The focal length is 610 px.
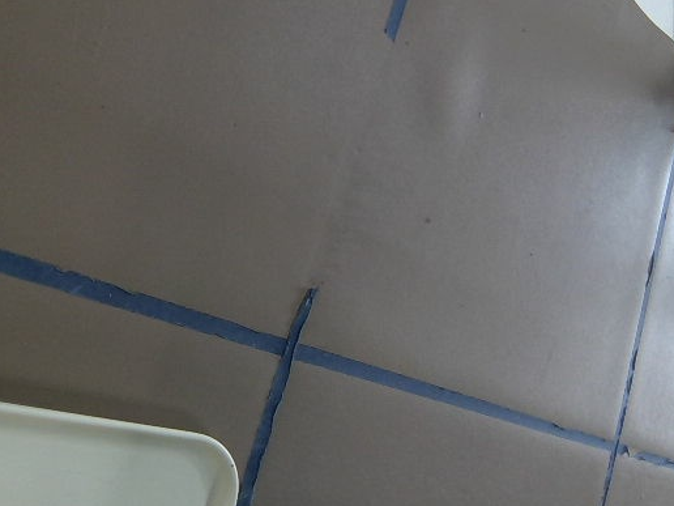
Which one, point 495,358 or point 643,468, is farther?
point 643,468

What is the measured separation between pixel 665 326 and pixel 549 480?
235mm

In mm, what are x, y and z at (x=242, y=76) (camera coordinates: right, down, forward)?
(-51, -95, 325)

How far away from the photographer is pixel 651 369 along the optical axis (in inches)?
24.60

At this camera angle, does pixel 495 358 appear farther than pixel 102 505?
Yes

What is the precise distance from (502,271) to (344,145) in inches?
6.96

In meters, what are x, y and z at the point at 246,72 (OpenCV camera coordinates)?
(-0.049, -0.097, 0.327)

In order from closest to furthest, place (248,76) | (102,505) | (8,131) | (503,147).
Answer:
(8,131) → (102,505) → (248,76) → (503,147)

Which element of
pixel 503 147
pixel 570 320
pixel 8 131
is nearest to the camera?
pixel 8 131

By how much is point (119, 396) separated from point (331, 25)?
23.7cm

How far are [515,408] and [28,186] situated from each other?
0.39 m

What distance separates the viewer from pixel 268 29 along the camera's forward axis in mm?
334

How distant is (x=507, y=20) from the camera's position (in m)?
0.46

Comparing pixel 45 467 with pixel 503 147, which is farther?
pixel 503 147

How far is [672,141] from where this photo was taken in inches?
24.77

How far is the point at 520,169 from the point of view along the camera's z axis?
1.563 feet

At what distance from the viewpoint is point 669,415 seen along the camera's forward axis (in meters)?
0.66

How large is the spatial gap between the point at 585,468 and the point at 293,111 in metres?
0.43

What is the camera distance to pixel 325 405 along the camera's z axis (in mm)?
370

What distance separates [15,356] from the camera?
0.26m

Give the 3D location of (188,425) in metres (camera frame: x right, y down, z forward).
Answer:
(-0.077, 0.090, 0.316)

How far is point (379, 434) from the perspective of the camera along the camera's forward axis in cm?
39.8

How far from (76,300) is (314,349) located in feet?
0.46
